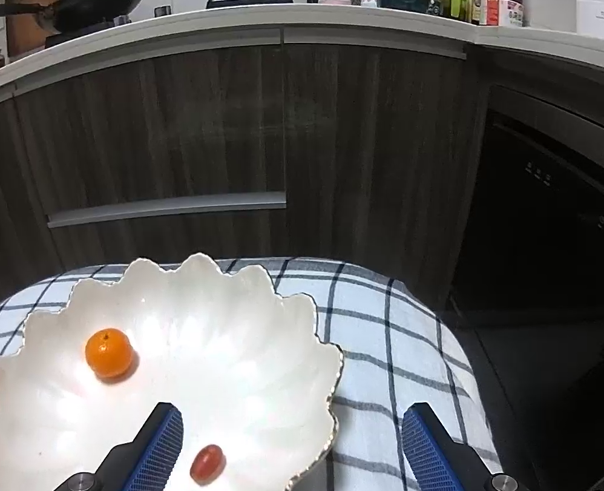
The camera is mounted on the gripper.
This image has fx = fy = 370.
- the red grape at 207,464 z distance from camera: 21.2 cm
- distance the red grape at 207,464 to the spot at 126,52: 70.3 cm
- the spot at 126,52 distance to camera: 59.3 cm
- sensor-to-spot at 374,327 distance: 34.8 cm
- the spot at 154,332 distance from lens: 33.1 cm
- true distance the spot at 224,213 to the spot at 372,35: 47.5 cm
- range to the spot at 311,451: 18.9 cm
